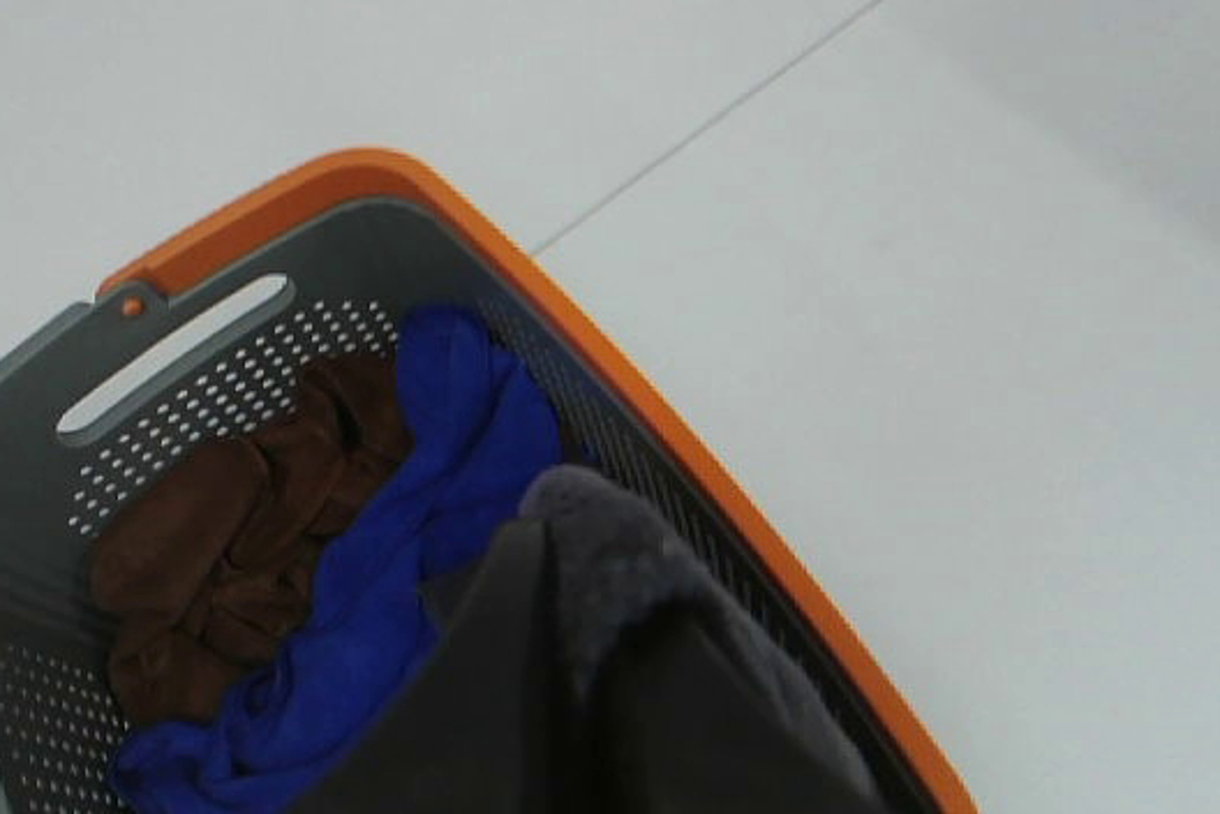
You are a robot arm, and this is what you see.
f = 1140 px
<question>The brown cloth located at [206, 565] length? Reply in plain English.</question>
<answer>The object referred to as the brown cloth located at [206, 565] is roughly 17.7 centimetres long.</answer>
<question>Can I get the width of the brown cloth located at [206, 565]? Reply in plain English.</question>
<answer>The width of the brown cloth located at [206, 565] is 8.5 centimetres.</answer>
<question>Where along the depth axis is the bright blue cloth located at [206, 785], counting from the camera? Reply in plain English.</question>
<answer>In this image, the depth of the bright blue cloth located at [206, 785] is roughly 47.9 centimetres.</answer>
<question>What's the distance from my viewpoint to the brown cloth located at [206, 565]? Reply in plain English.</question>
<answer>The estimated depth of the brown cloth located at [206, 565] from the camera is 52.4 centimetres.</answer>
